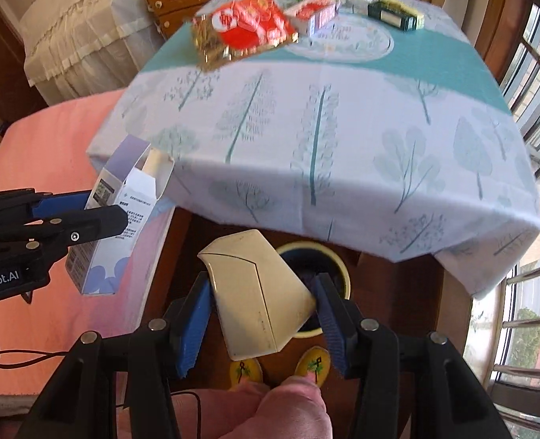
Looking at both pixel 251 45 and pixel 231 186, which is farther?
pixel 251 45

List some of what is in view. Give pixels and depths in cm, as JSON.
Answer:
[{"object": "yellow-rimmed round bin", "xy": [341, 270], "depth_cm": 59.9}, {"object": "crumpled beige paper cup", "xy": [257, 294], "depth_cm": 10.9}, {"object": "desk", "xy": [350, 153], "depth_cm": 22.7}]

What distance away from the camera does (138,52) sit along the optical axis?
0.96m

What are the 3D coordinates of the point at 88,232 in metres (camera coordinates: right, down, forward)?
(-0.106, 0.008, 0.114)

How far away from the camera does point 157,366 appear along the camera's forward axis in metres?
0.06

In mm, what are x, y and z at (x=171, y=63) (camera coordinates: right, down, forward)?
(-181, -286, 355)

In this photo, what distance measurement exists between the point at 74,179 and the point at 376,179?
0.67 m

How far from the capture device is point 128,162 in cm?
14.4

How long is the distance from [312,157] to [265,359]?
0.79 m

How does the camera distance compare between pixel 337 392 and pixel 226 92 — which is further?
pixel 337 392

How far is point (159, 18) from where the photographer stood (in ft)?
2.70

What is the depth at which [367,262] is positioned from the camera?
839mm

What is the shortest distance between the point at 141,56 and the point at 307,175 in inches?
53.78

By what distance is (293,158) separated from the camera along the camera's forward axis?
0.23 metres

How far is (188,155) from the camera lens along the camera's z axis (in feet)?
0.85

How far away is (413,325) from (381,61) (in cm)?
84.7

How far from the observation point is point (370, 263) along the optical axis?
83.5 cm

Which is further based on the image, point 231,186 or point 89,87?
point 89,87
